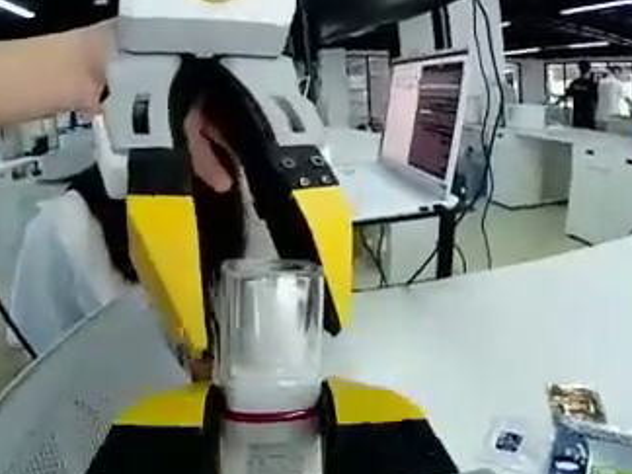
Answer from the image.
By how much does the camera's distance to the point at column 219, row 47 exceed its distance to the point at column 194, row 340? Round it.
Answer: 0.06 metres
What's the length of the vector from the point at column 508, row 412 to the point at column 463, row 305? Round it.
Answer: 0.24 metres
What is the depth value of the point at column 508, row 412? Round it.
Answer: 0.36 metres
closer to camera: the point at column 547, row 57 or the point at column 244, row 338?
Answer: The point at column 244, row 338
The point at column 547, row 57 is how far from the point at column 219, row 47? Round it.
Answer: 5.95 metres
